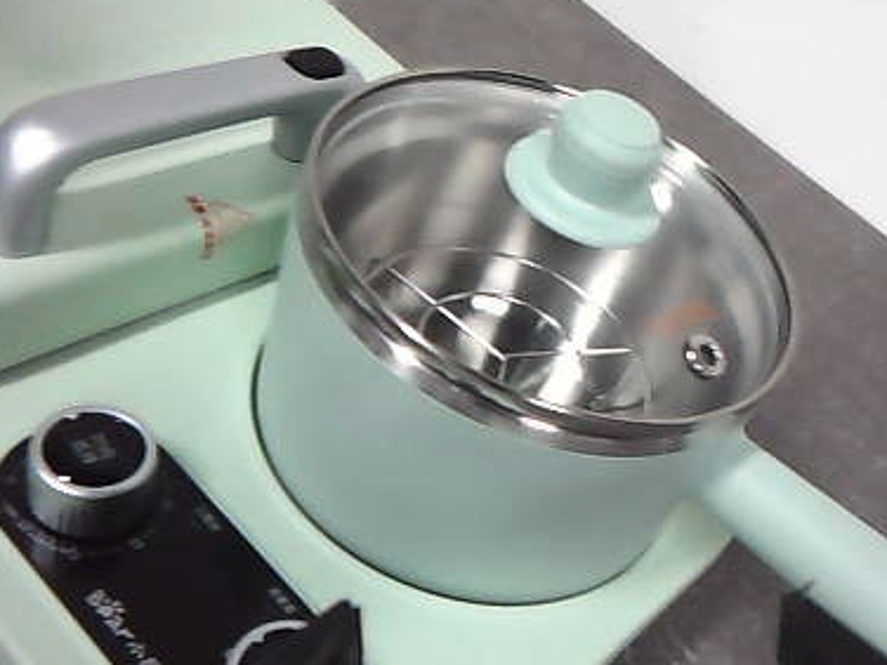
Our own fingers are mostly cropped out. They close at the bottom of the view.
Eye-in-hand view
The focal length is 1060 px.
fingers to the lid @ (567, 277) forward along the gripper's axis - 242 mm
sideways alignment to the lid @ (567, 277) - left 1 mm
